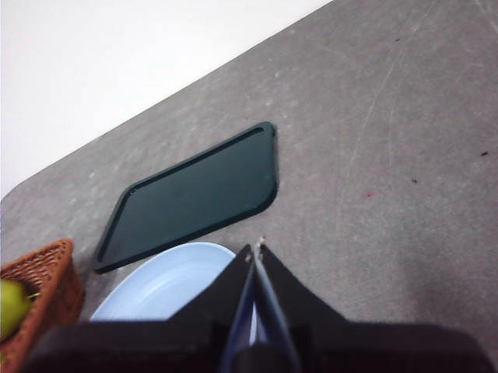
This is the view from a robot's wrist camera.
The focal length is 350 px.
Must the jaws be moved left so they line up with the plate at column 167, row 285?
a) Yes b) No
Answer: a
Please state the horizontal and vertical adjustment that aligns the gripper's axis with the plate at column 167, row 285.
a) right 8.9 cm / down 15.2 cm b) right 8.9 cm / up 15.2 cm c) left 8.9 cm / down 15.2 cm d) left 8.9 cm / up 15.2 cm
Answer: c
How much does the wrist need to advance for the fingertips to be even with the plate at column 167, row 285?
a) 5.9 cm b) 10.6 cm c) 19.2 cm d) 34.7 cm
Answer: c
